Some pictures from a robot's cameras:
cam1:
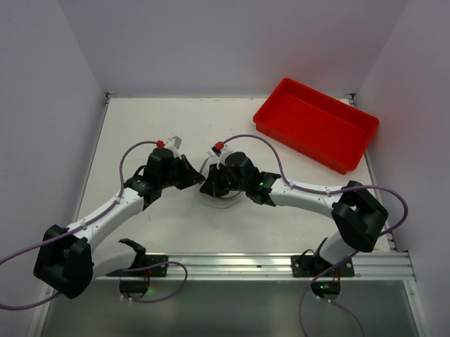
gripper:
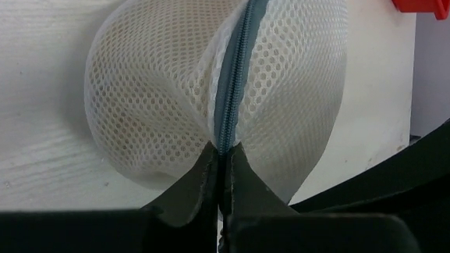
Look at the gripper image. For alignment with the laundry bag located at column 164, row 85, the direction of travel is left.
